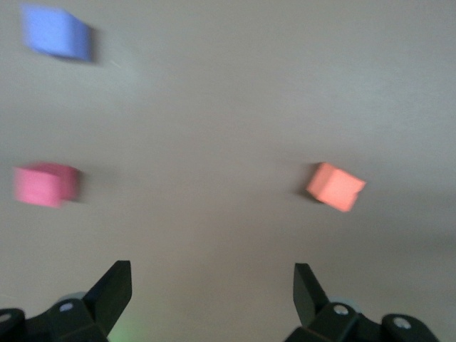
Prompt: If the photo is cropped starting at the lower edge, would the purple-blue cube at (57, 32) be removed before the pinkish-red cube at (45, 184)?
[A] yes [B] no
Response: B

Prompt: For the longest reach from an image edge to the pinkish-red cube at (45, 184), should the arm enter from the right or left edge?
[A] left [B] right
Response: B

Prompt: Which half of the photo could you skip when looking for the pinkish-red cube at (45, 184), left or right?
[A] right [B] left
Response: A

